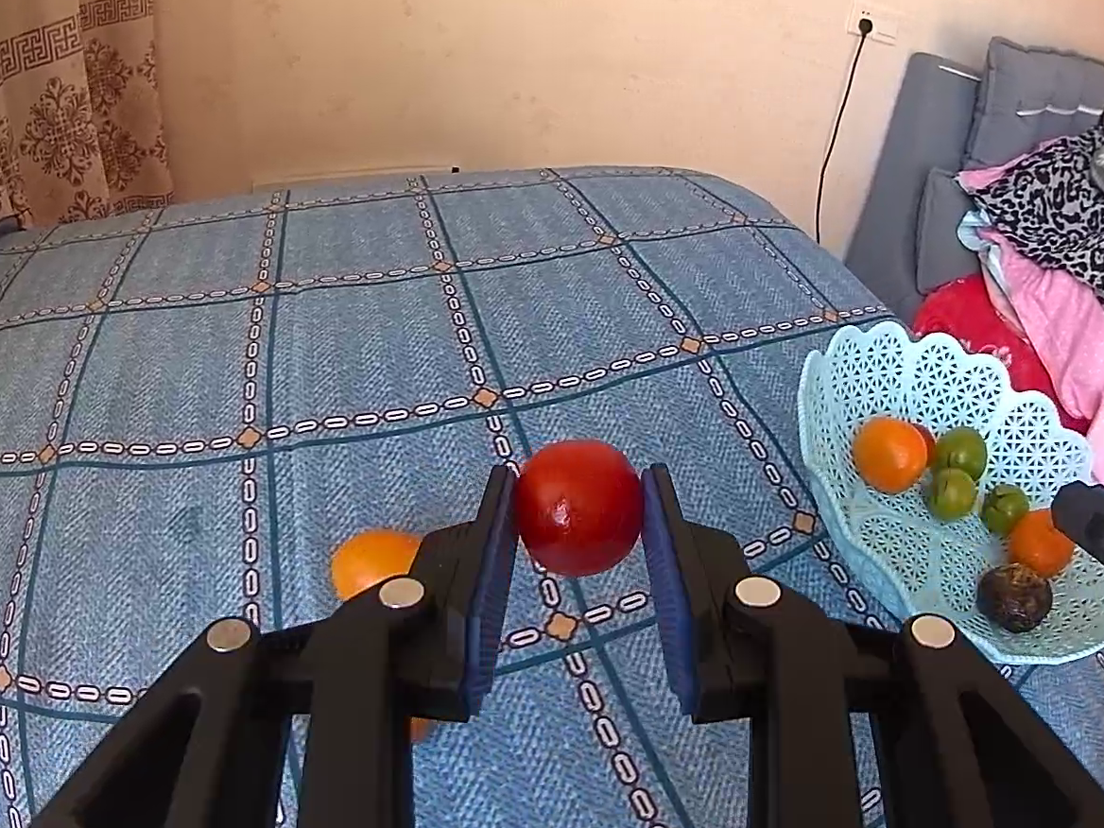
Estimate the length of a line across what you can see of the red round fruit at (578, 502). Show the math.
Actual size ≈ 2.9 cm
Edges: (578, 439), (578, 577)
Size in the image = 577 - 439 = 138 px
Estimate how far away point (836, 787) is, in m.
0.04
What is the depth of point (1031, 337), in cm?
104.5
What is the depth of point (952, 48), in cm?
123.8
